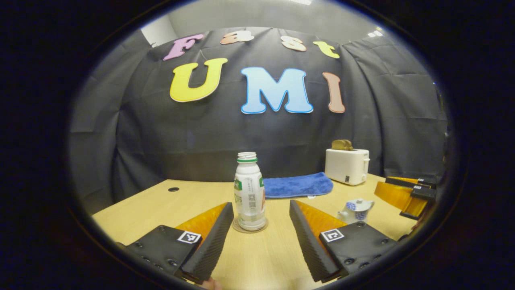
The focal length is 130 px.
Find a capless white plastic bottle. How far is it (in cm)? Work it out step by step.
Pixel: (249, 186)
Endpoints: (234, 192), (264, 190)
Size in pixels = √((264 - 234)² + (192 - 190)²) = 30 px
Physical size ≈ 5.8 cm
Distance = focal length × physical size / size in pixels = 130 × 5.8 / 30 = 25.1 cm
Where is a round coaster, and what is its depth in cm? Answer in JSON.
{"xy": [236, 226], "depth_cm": 25.9}
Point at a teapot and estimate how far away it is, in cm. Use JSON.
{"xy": [353, 214], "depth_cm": 17.4}
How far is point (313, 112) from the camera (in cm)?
62.0
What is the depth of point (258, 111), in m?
0.60
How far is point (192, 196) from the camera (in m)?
0.44
